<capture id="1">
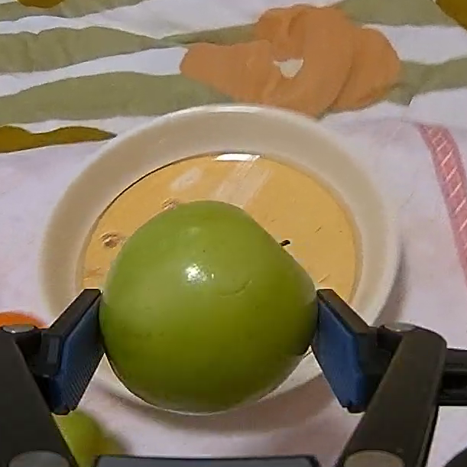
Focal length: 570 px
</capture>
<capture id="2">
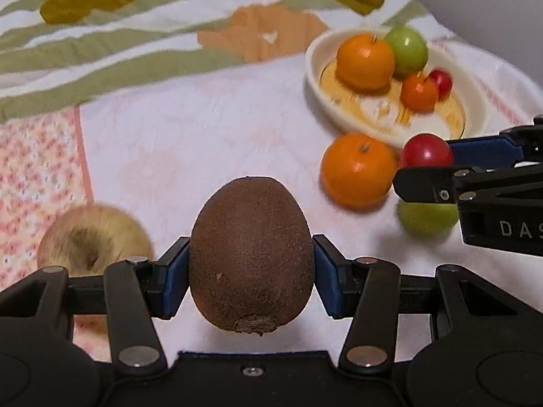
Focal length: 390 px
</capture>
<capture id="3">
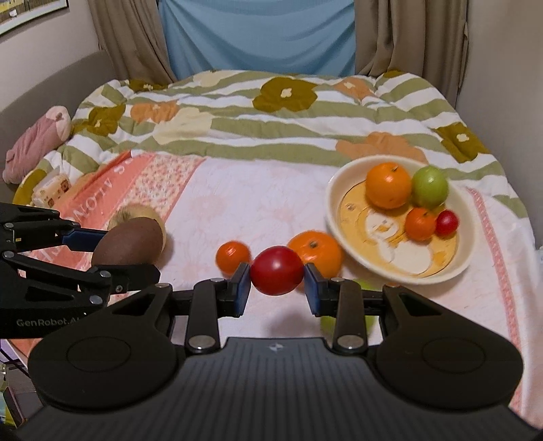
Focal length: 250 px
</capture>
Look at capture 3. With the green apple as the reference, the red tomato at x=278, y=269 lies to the left in the picture.
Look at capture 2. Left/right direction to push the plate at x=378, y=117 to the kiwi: left.
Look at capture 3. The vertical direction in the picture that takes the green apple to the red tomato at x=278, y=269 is down.
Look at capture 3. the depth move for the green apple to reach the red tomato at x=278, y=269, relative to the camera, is closer
